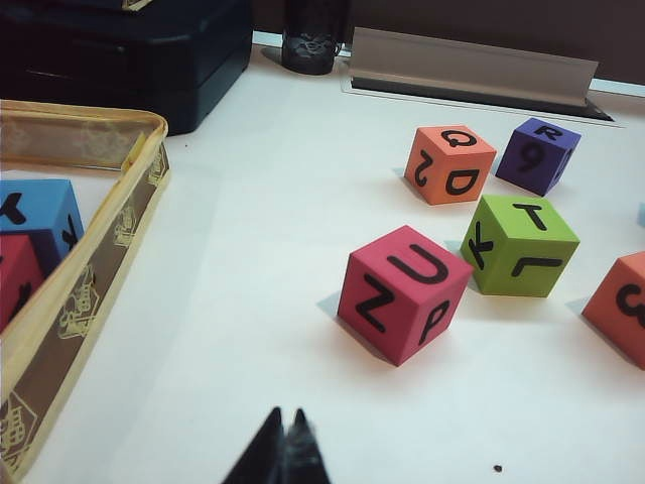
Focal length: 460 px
### If the gripper always grabs whichever remaining object is closest to the camera, would it grab the purple block located at (540,146) later than the magenta block located at (404,286)?
Yes

### Is the blue block located at (38,209)'s center x pixel coordinate less than the magenta block located at (404,286)'s?
Yes

### In a Ken Burns effect going from the magenta block located at (404,286) to the blue block located at (38,209), does the view drift right or left?
Left

### First claim: the magenta block located at (404,286) is closer to the camera than the purple block located at (540,146). Second claim: the purple block located at (540,146) is closer to the camera than the magenta block located at (404,286). Which should be accepted, the first claim or the second claim?
The first claim

### If this photo were printed on thin paper and viewed from the front, which side would the purple block located at (540,146) be on, left or right?
Right

